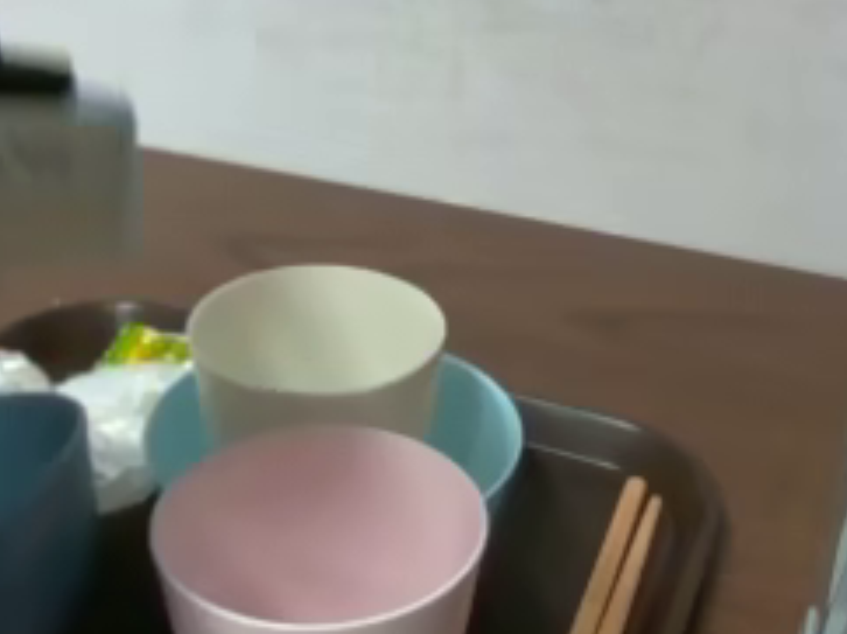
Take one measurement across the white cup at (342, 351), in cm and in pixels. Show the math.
Actual span ≈ 7.1 cm
Opposite edges: (194, 357), (443, 348)
Span in pixels = sqrt((443 - 194)^2 + (357 - 348)^2) = 249 px
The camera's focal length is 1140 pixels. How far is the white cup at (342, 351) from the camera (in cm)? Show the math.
Distance from the camera = focal length * actual span / span in pixels = 1140 * 7.1 / 249 = 32.5 cm
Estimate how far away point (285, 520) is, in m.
0.29
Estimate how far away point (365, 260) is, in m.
0.59
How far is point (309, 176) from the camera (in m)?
0.69
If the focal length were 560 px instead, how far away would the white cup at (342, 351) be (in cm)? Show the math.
Distance from the camera = focal length * actual span / span in pixels = 560 * 7.1 / 249 = 16.0 cm
